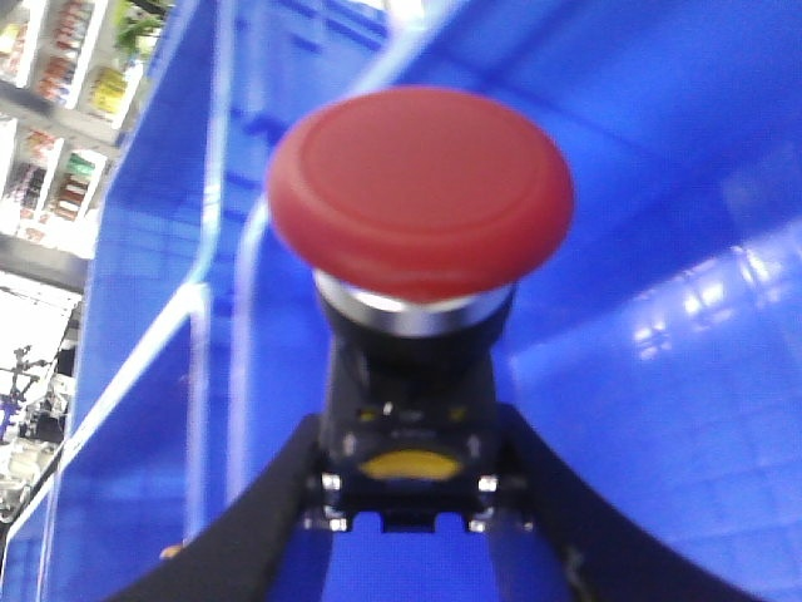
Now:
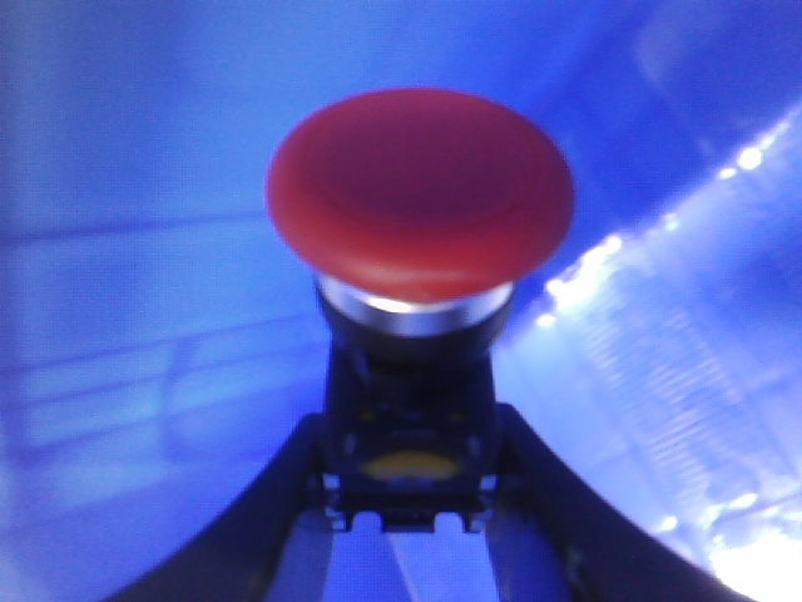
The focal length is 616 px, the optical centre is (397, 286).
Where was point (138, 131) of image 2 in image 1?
[571, 47]
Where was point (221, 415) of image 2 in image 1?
hidden
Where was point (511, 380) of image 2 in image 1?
[670, 309]
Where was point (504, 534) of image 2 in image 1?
on the gripper
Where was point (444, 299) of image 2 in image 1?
moved
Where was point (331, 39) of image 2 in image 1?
[694, 29]
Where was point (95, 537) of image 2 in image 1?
hidden
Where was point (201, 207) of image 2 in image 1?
[551, 111]
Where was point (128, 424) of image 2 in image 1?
hidden
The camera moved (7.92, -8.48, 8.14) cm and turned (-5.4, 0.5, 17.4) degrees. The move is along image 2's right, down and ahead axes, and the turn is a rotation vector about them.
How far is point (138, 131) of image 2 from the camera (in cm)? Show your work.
In image 1: (571, 47)
Lens distortion: small
With the camera's turn undone = (571, 47) rotated by (5.4, -0.5, -17.4) degrees = (481, -64)
Disparity in x = 481 − 138 = 343 px
Pixels from centre = 481 − 397 = 84 px
Depth = (focal length × move right − pixels from centre × move ahead) / disparity = (616 × 7.92 − 84 × 8.14) / 343 = (4878.72 − 683.76) / 343 = 4194.96 / 343 = 12.2 cm
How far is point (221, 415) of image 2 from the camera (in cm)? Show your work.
In image 1: hidden, so can't triangulate
Depth by eye ≈ 25.6 cm
